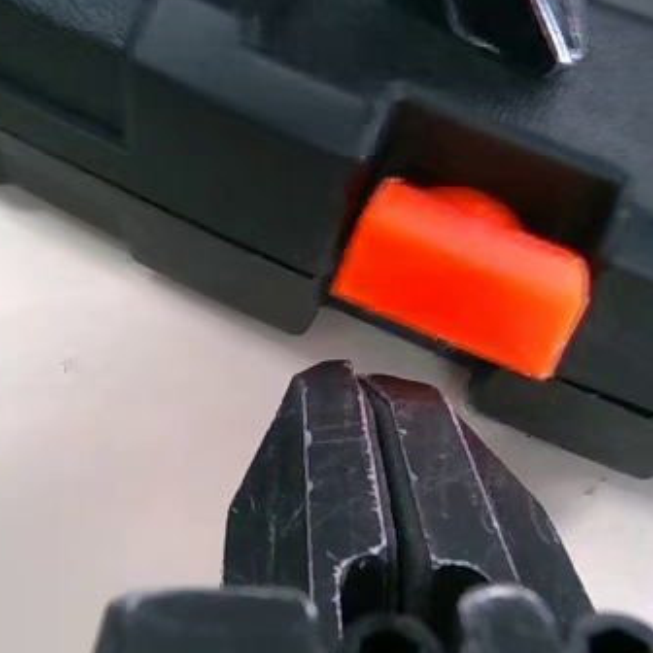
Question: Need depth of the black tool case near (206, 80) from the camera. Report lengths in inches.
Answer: 4.5

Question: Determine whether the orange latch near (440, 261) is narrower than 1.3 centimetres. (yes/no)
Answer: No.

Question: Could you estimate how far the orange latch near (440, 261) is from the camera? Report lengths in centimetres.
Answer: 10.1

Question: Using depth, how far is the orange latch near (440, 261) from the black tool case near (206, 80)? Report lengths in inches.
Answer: 1.8

